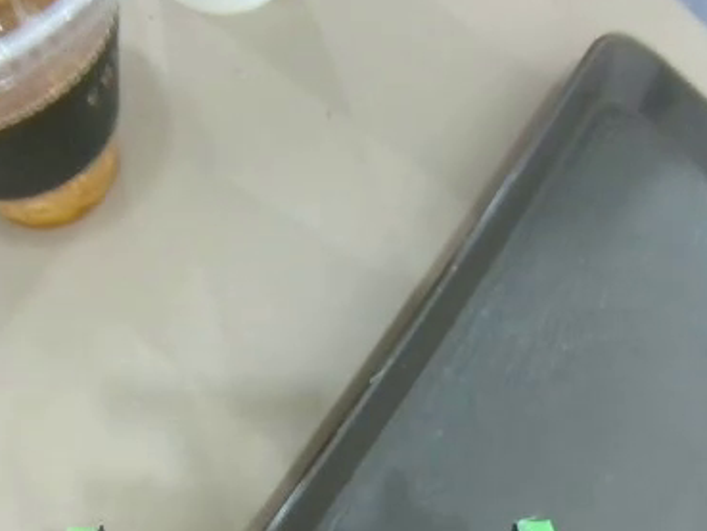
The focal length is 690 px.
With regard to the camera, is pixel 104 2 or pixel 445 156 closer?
pixel 104 2

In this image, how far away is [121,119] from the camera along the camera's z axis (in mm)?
268

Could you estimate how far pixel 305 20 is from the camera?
29.7cm

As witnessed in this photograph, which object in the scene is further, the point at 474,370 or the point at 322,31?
the point at 322,31

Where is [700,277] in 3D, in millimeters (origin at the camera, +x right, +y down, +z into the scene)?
(167, 2, 307)

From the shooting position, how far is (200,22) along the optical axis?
287mm

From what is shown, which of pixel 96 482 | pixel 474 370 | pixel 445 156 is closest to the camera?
pixel 96 482

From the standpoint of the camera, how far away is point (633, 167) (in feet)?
1.024

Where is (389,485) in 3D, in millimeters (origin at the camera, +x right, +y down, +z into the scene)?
(14, 83, 253)

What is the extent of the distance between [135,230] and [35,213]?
0.136ft

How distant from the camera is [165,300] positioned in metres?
0.255

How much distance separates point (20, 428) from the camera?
0.759 ft

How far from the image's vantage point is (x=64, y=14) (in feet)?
0.391

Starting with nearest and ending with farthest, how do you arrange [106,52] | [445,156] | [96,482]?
[106,52] → [96,482] → [445,156]

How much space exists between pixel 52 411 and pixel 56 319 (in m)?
0.035

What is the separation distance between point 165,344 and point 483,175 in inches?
5.92

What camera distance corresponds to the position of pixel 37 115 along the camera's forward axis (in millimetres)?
155

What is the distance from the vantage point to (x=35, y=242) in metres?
0.249

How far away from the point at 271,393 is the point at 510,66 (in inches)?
7.36

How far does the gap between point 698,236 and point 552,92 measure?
99 millimetres

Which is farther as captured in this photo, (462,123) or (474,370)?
(462,123)

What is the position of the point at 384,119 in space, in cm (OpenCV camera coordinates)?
(1.3, -6.2, 29.3)

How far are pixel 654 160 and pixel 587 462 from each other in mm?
150
